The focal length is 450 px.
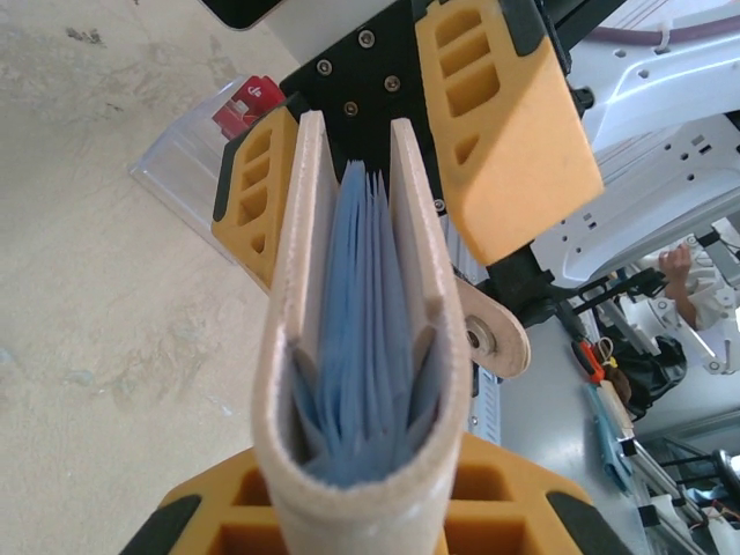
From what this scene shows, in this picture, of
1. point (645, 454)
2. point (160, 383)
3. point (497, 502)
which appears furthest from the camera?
point (645, 454)

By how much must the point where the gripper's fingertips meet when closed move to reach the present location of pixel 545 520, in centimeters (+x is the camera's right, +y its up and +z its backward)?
(2.2, 0.3, 3.7)

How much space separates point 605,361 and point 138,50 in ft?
3.048

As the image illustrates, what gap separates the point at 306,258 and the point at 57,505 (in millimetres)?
228

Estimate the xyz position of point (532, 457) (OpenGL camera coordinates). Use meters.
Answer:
(0.206, -0.225, -0.553)

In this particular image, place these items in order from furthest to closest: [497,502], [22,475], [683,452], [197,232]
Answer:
[683,452] > [197,232] > [22,475] > [497,502]

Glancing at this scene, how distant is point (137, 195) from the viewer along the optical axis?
1.073 feet

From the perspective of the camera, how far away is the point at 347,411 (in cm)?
5.3

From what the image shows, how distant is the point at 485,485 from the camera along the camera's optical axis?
69mm

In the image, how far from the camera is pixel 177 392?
0.276 meters

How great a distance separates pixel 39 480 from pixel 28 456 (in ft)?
0.041

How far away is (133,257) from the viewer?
30.0cm

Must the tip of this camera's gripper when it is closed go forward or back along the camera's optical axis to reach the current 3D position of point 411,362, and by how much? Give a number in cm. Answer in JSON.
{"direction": "back", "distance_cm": 3.6}

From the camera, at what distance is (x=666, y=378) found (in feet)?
6.833

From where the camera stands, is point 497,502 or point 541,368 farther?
point 541,368

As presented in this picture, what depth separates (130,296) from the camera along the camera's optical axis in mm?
284

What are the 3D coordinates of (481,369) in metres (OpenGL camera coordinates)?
(0.147, -0.120, -0.570)

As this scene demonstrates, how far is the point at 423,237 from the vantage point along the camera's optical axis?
0.200ft

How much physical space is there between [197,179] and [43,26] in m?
0.158

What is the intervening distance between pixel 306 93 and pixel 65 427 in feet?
0.673

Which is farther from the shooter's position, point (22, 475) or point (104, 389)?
point (104, 389)

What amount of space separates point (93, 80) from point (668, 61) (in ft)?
1.318

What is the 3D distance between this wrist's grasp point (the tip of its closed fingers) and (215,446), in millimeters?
216

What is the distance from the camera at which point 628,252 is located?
0.451 meters

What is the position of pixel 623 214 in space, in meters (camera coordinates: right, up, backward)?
(0.243, 0.056, -0.420)

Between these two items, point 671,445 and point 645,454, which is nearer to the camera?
point 645,454

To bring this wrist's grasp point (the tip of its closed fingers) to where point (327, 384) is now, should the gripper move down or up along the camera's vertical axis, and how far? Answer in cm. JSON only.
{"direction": "up", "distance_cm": 2.1}
